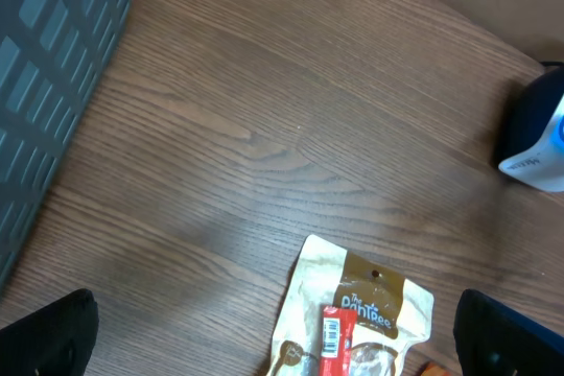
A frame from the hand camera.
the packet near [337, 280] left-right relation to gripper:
Right
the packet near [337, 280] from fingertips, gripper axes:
Right 0.064 m; down 0.149 m; forward 0.182 m
